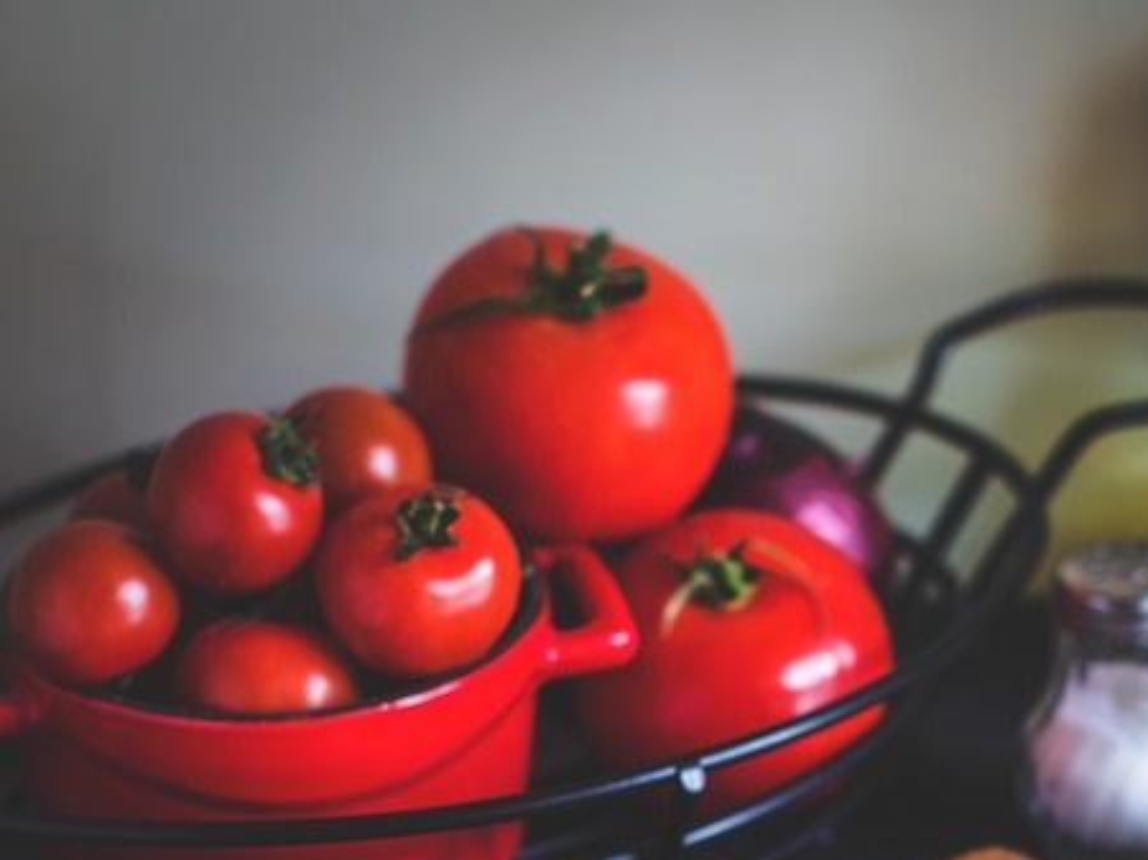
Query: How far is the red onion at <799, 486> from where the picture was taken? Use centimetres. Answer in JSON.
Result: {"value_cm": 92.2}
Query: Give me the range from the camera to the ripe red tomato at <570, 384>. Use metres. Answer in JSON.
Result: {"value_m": 0.854}
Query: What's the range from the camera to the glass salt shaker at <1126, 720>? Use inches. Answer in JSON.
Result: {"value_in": 35.2}
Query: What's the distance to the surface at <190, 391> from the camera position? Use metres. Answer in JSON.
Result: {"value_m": 0.945}
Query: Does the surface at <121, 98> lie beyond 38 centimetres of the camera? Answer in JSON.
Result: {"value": true}
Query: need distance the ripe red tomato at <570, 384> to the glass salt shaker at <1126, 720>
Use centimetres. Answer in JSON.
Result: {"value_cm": 17.2}
